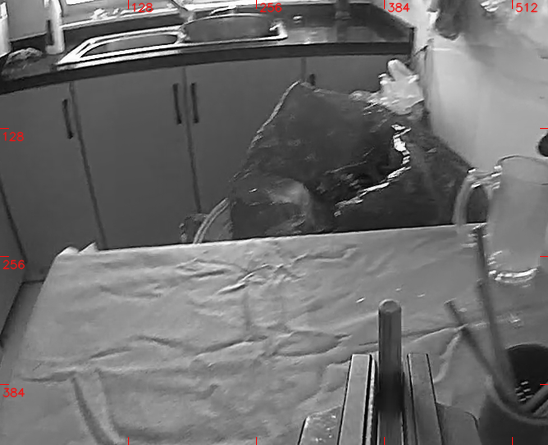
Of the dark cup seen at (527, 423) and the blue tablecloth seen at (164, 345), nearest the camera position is the dark cup.
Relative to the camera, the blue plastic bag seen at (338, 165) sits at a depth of 97.2 cm.
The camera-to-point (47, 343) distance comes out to 54.9 cm.
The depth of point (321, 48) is 148.6 cm.
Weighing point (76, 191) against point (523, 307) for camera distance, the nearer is point (523, 307).
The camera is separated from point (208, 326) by 56.7 cm.
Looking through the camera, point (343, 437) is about 8.8 cm away.
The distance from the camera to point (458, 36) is 109.2 cm.
